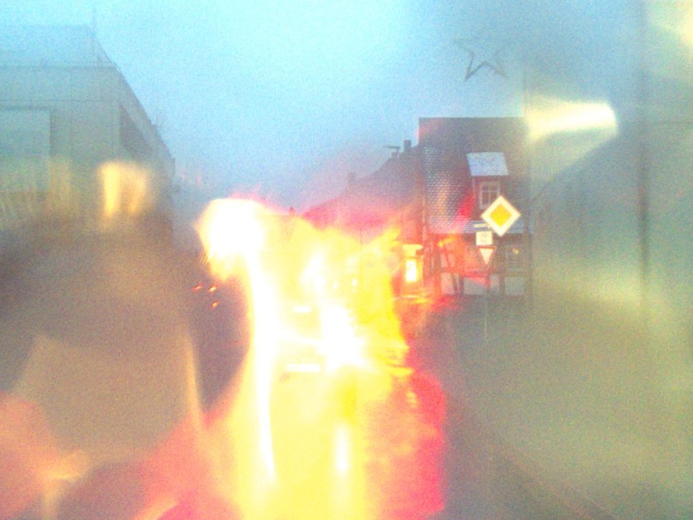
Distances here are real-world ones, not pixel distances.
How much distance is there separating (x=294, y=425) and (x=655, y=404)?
5979mm

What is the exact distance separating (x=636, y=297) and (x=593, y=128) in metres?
2.12

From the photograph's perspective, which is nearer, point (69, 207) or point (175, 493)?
point (175, 493)

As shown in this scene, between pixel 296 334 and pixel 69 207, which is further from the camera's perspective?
pixel 69 207

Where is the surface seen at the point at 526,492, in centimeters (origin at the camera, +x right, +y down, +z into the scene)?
(362, 444, 2366)

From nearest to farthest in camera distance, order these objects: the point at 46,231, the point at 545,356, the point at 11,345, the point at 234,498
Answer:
the point at 234,498, the point at 11,345, the point at 545,356, the point at 46,231

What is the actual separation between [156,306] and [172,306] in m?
0.81

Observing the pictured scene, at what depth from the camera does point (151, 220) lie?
6982 cm

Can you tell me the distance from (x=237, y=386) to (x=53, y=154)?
1517 inches

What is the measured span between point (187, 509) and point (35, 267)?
152 feet

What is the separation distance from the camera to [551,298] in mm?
20582

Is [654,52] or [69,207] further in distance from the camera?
[69,207]

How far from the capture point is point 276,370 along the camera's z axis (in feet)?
57.8

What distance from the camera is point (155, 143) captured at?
69.8 meters

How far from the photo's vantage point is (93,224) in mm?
53945

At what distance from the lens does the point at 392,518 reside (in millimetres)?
8188

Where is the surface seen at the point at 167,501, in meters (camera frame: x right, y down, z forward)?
(-1.32, 1.70, 8.79)

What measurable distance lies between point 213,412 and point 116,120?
127 ft

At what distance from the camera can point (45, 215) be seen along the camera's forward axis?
53.8m

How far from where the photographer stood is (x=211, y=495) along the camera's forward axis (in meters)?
9.00

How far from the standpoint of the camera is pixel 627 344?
13.9 metres

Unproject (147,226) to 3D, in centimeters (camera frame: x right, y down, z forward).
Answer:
(-1160, -182, 6972)

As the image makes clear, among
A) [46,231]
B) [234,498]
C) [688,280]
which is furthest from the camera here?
[46,231]
